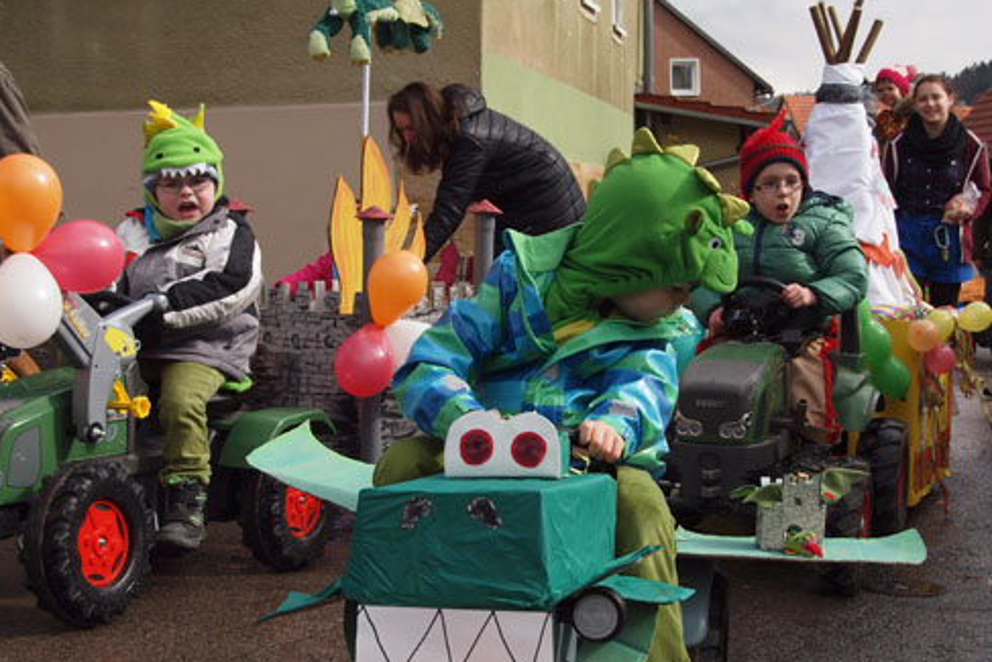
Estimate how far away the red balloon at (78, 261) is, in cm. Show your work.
Endpoints: (32, 253), (125, 253)
True size: about 28.9 cm
Size in the image = 125 - 32 = 93 px
Focal length: about 1320 px
Distance = focal length * true size / size in the image = 1320 * 28.9 / 93 = 410.2 cm
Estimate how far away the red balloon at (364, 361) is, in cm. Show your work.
Endpoints: (366, 324), (366, 398)
True size: about 29.4 cm
Size in the image = 398 - 324 = 74 px
Distance = focal length * true size / size in the image = 1320 * 29.4 / 74 = 524.4 cm
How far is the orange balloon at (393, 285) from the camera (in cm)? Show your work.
Endpoints: (390, 251), (389, 326)
True size: about 29.3 cm
Size in the image = sqrt((390 - 389)^2 + (326 - 251)^2) = 75 px
Distance = focal length * true size / size in the image = 1320 * 29.3 / 75 = 515.7 cm
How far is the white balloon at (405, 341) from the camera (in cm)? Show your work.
Endpoints: (428, 322), (396, 368)
True size: about 22.8 cm
Size in the image = sqrt((428 - 396)^2 + (368 - 322)^2) = 56 px
Distance = focal length * true size / size in the image = 1320 * 22.8 / 56 = 537.4 cm
